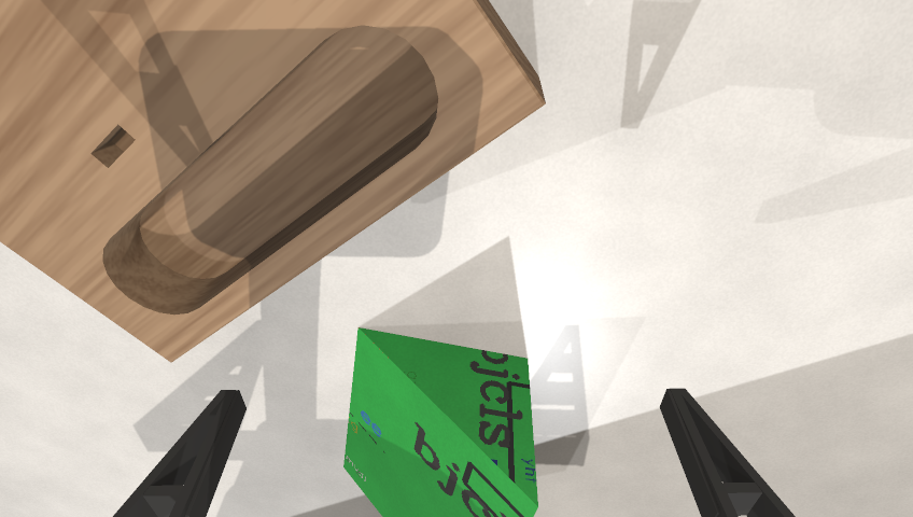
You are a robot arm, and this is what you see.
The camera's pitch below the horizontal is 56°.
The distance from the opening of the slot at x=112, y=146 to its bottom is 0.7 centimeters.
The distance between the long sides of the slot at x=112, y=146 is 0.4 centimeters.
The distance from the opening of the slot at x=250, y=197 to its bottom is 1.5 centimeters.
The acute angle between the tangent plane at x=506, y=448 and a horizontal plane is 90°.
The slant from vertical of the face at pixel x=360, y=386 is 48°.
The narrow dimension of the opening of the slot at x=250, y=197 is 2.5 centimeters.
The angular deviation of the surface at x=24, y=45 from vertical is 90°.
